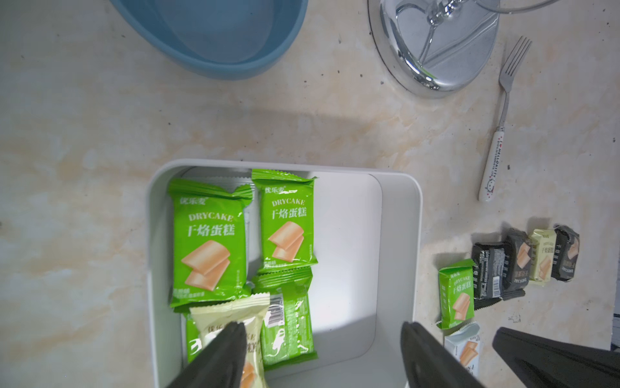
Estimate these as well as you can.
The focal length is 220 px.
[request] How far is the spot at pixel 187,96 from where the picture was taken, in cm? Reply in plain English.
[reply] The camera sees the spot at pixel 187,96 at a depth of 15.9 cm.
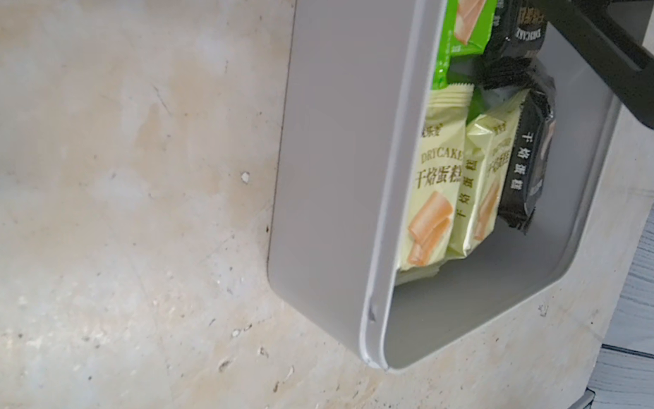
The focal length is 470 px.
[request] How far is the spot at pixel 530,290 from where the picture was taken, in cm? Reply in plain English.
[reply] The camera sees the spot at pixel 530,290 at a depth of 26.6 cm.
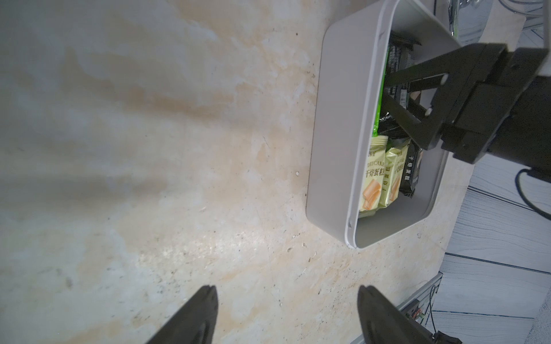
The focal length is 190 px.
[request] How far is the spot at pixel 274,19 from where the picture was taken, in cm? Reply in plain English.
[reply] The camera sees the spot at pixel 274,19 at a depth of 13.7 cm.
